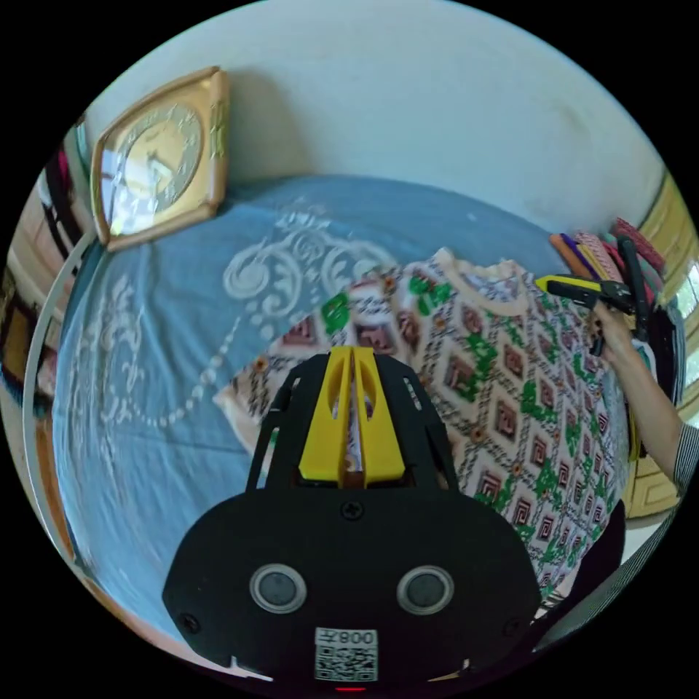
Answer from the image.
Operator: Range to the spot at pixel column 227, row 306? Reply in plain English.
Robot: Somewhere near 11.5 inches.
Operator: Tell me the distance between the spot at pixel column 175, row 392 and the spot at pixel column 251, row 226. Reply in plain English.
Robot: Just about 14.5 inches.
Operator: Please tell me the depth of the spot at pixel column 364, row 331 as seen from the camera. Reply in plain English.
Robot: Somewhere near 11.6 inches.
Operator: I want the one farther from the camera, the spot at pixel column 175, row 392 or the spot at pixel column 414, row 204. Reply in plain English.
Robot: The spot at pixel column 414, row 204 is further.
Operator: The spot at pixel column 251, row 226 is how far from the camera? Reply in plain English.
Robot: Around 14.5 inches.
